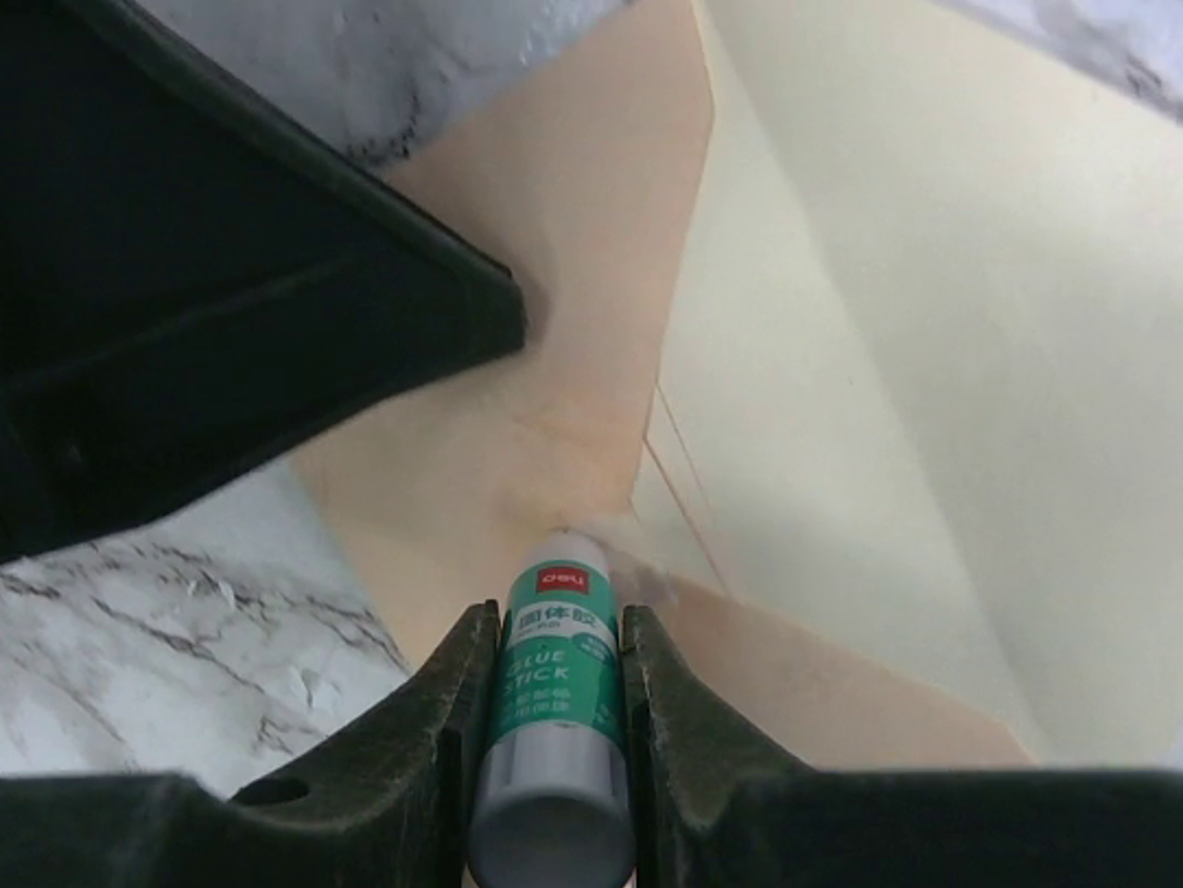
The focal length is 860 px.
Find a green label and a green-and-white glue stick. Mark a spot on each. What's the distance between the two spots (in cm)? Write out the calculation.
Green label: pixel (558, 666), depth ≈ 11.6 cm
Green-and-white glue stick: pixel (552, 830), depth ≈ 9.6 cm
Gap across the image ≈ 1.5 cm
Depth gap = 11.6 - 9.6 = 2.0 cm
Straight-line distance = sqrt(gap across the image^2 + depth gap^2) = sqrt(1.5^2 + 2.0^2) = 2.5 cm
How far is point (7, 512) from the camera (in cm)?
10.2
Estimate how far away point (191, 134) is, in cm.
10.3
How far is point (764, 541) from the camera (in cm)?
15.9
